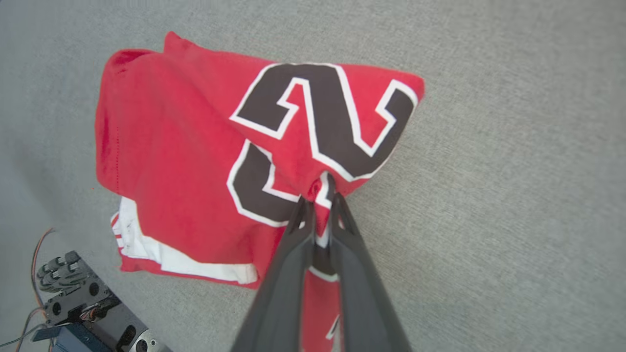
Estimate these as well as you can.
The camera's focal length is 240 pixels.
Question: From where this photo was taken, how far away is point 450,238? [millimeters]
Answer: 156

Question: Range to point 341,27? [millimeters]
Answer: 197

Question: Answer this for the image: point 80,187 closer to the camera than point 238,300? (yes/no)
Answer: no

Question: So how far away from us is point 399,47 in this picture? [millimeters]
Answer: 185

